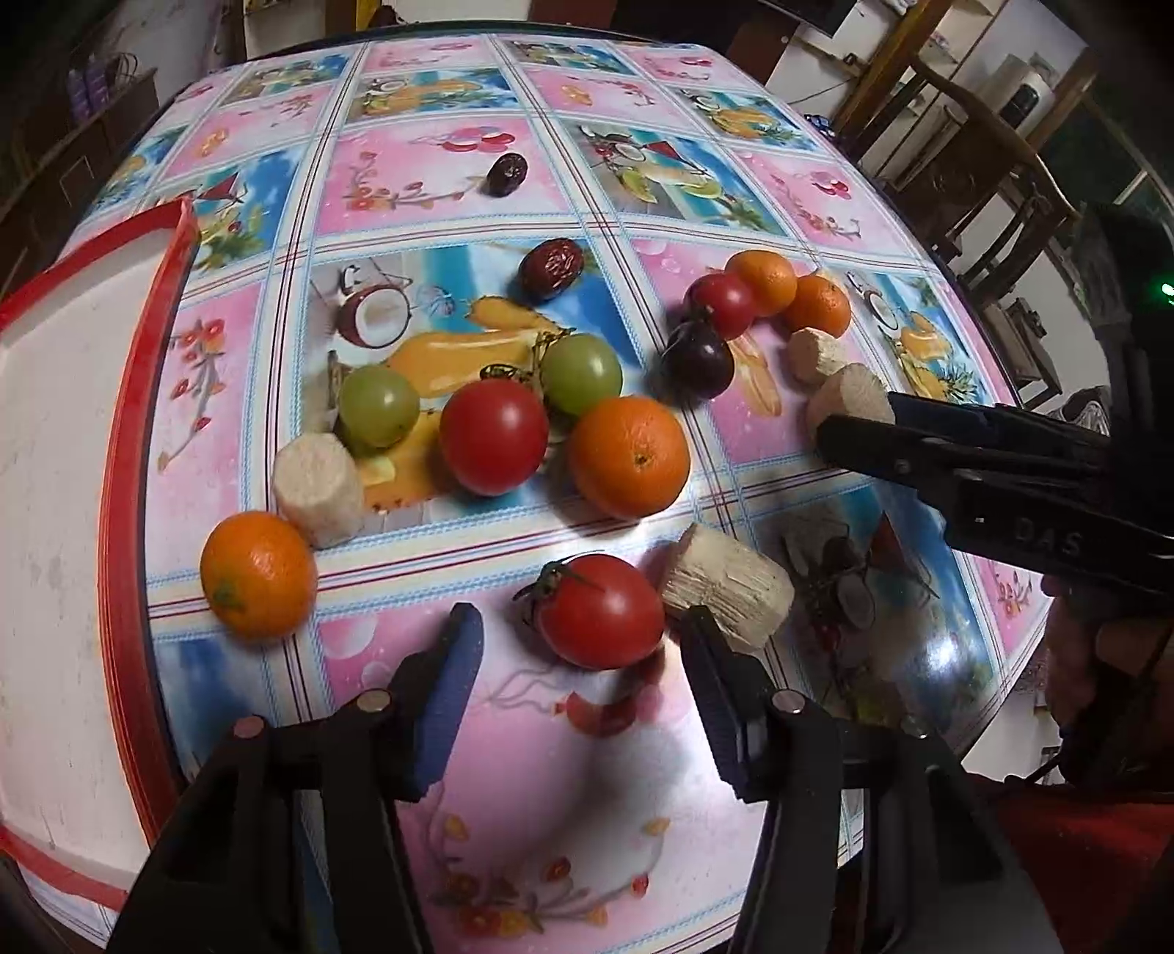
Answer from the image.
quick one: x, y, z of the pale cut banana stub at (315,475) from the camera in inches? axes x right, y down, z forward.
(-2.6, -0.2, 3.9)

